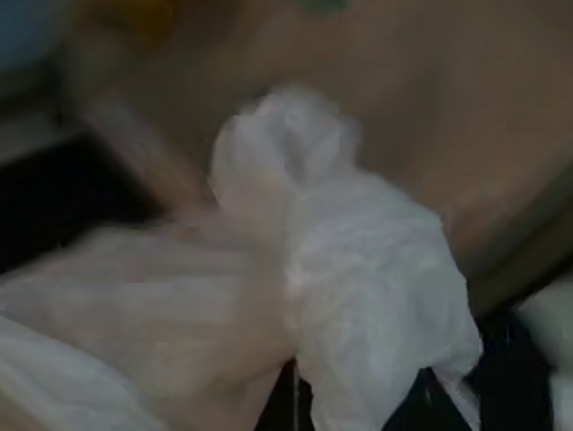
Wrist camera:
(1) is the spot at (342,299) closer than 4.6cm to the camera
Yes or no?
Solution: No
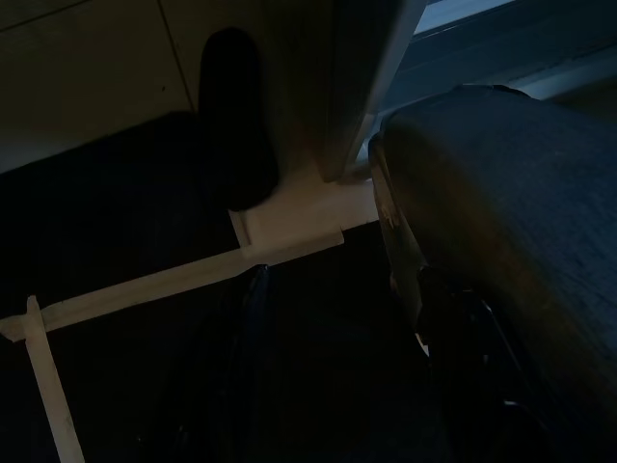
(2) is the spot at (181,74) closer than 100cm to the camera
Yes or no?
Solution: Yes
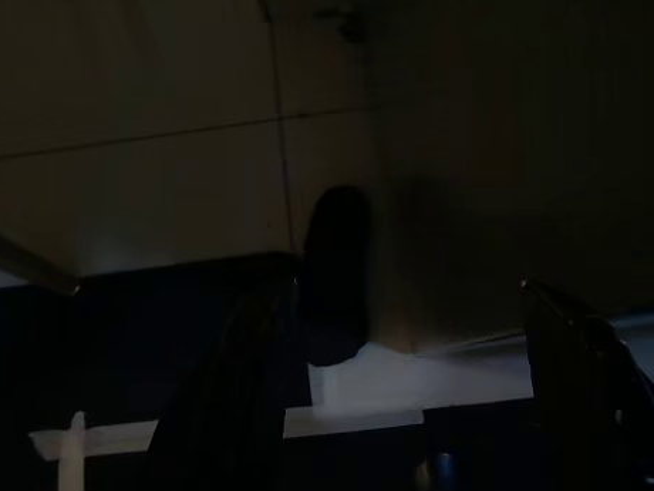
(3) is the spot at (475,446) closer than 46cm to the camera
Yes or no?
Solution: No
